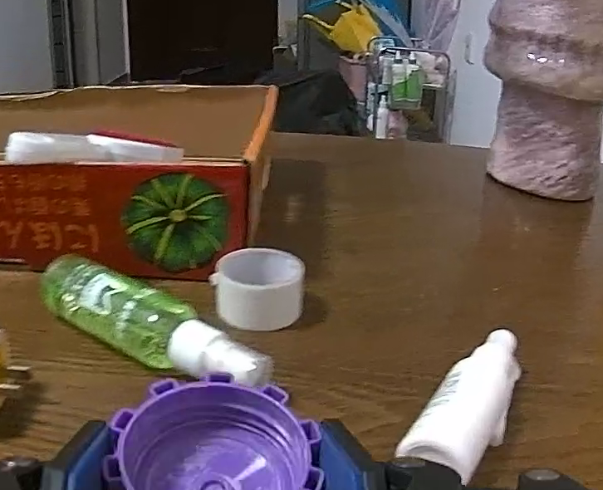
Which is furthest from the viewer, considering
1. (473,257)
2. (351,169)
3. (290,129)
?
(290,129)

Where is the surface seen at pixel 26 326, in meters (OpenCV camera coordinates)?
(-0.139, 0.041, 0.291)

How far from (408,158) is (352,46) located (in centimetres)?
214.9

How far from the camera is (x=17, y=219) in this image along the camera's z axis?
0.326m

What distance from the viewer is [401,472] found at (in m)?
0.100

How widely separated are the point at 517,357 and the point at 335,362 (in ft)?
0.307

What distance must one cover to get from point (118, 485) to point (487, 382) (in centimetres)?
15.9

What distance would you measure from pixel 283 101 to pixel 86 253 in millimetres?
1293

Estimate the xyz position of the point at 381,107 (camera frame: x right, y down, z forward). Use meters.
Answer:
(0.269, -0.450, 1.993)

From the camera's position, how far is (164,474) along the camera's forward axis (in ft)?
0.432

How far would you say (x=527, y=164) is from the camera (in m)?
0.509

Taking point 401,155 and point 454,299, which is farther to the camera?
point 401,155

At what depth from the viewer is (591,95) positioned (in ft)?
1.493

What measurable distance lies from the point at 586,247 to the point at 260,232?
0.240 metres

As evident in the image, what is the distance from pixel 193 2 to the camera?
4.427 metres

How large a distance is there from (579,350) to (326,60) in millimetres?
2775

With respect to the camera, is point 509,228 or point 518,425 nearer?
point 518,425

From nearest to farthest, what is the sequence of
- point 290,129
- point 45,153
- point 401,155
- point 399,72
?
point 45,153 < point 401,155 < point 290,129 < point 399,72

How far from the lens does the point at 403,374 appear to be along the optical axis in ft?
0.910

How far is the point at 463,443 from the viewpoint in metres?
0.202

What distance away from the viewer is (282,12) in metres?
4.471

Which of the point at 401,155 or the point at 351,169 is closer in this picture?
the point at 351,169

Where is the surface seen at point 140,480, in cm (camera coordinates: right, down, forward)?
(-3.5, 5.2, 12.7)
